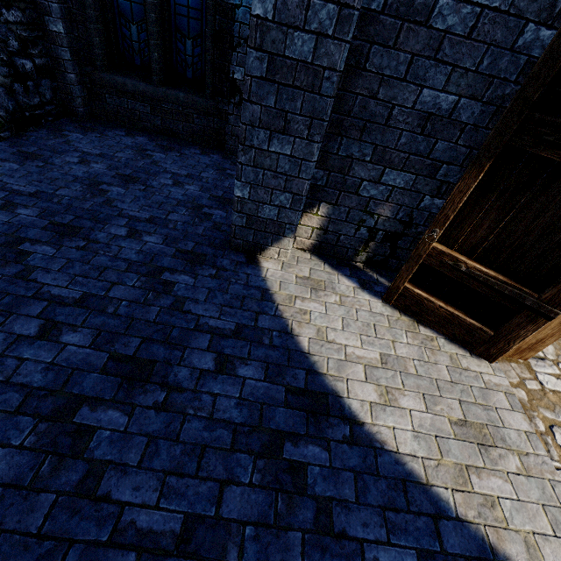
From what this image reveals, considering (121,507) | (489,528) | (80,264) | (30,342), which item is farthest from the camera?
(80,264)

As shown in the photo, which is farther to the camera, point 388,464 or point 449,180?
point 449,180

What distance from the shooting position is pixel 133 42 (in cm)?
522

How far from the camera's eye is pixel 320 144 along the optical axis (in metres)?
2.72

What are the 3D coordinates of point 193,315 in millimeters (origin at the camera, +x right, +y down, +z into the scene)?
(-868, 345, 2791)

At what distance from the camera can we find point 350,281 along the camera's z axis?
3.66 m

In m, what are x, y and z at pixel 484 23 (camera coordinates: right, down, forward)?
(1.64, -2.07, 2.26)

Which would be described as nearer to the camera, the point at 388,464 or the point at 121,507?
the point at 121,507

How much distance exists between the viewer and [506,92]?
2.54 meters

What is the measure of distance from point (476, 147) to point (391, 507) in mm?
3311

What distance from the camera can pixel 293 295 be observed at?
3.27m

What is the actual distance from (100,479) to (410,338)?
9.85ft

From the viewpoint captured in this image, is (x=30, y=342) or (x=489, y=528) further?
(x=30, y=342)

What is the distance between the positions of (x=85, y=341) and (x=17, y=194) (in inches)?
104

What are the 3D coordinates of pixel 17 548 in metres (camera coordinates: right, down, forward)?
(-1.40, 1.42, 1.49)

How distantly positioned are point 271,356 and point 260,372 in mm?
192

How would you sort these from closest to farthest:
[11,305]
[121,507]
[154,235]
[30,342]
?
1. [121,507]
2. [30,342]
3. [11,305]
4. [154,235]

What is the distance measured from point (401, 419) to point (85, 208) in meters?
4.37

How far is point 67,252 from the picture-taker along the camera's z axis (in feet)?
10.00

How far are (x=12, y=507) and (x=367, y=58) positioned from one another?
4.07 metres

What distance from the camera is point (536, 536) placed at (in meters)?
2.02

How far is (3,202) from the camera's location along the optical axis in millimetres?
3412

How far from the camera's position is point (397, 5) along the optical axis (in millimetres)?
2236
